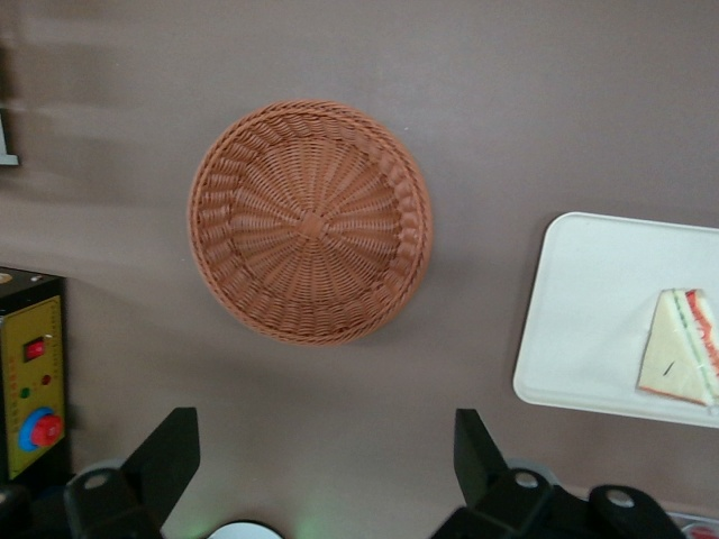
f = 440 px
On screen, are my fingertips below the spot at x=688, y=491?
no
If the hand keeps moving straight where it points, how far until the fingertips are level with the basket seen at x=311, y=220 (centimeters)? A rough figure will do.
41 cm
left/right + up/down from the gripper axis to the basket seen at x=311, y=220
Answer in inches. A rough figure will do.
2 in to the left, then 2 in up
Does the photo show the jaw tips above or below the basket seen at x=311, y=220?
below
